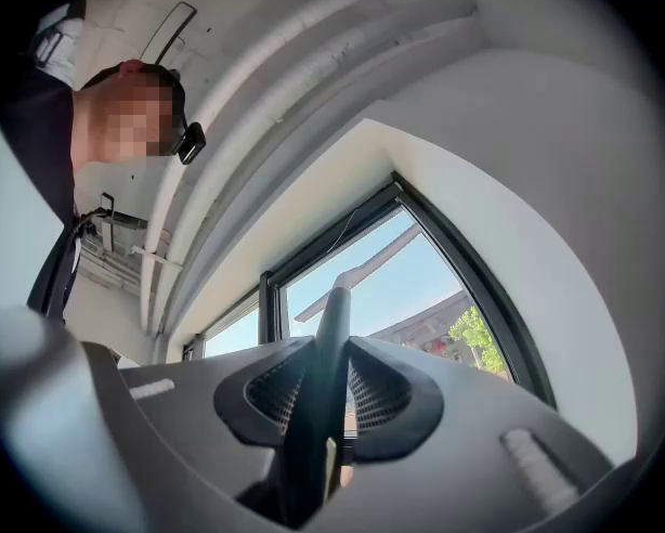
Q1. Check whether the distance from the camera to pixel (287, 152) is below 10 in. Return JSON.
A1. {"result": false}

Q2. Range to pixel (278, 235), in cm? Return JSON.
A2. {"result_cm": 77.3}

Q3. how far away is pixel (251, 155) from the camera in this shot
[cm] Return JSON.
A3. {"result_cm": 64.3}

